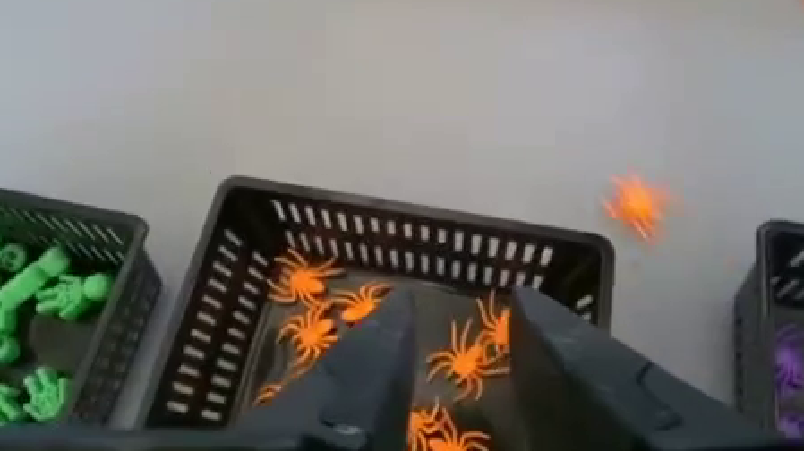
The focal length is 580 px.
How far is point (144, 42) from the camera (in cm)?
33.6
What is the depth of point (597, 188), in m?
0.28
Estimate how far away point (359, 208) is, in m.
0.23
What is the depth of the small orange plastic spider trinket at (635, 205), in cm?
26.7
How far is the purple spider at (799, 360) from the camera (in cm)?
23.8
